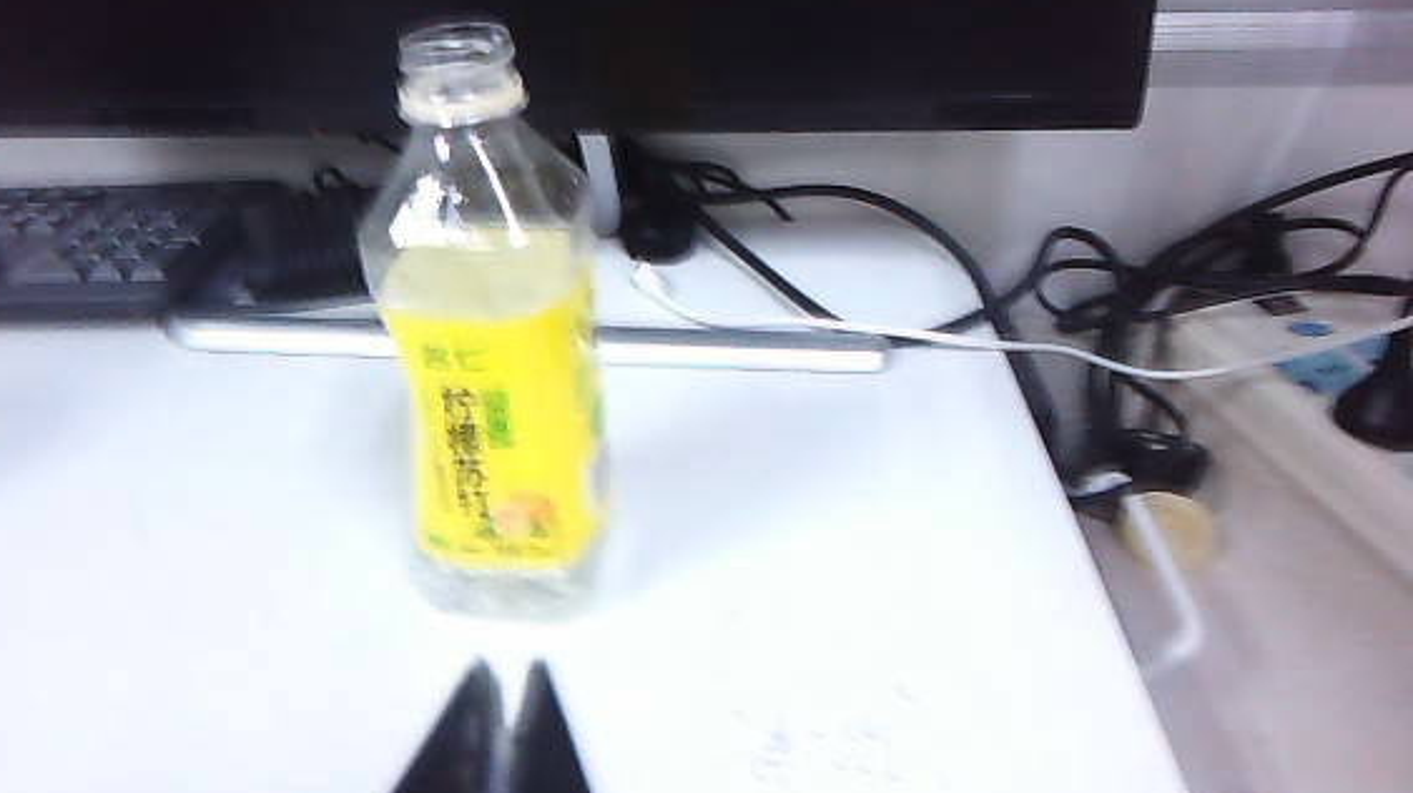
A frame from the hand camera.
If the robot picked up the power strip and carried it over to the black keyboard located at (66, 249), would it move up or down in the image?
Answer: Up.
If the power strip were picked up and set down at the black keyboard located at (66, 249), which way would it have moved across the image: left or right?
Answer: Left.
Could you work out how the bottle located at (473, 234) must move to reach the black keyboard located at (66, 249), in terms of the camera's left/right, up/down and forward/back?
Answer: 8.8 inches left; 0.2 inches down; 10.0 inches forward.
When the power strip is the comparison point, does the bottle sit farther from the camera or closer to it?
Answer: Closer.
